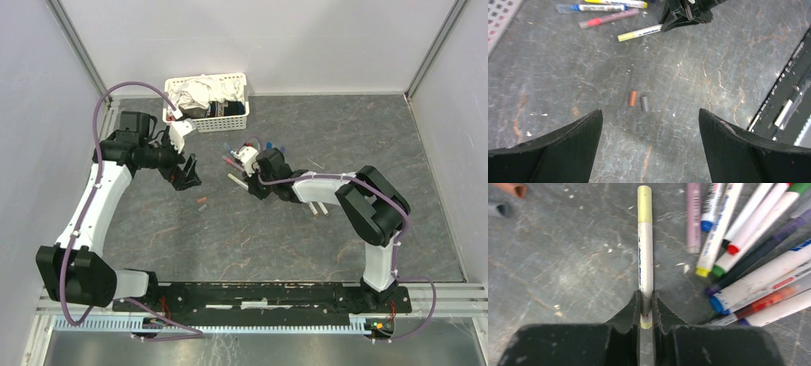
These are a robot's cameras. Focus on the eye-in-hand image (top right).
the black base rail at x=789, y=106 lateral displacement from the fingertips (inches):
12.8 right
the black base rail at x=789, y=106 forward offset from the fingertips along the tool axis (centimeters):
13.3
